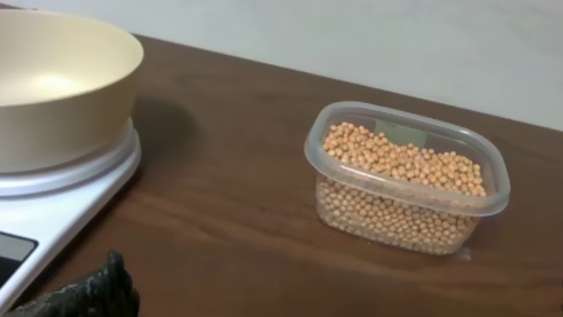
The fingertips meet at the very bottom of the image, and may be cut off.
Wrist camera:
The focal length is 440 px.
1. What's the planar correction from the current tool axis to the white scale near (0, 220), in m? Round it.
Left 0.22 metres; down 0.09 metres
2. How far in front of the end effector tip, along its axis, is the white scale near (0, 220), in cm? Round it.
16 centimetres
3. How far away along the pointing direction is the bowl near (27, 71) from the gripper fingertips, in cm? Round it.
28 centimetres
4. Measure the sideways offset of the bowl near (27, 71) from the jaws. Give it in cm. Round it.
Left 27 centimetres
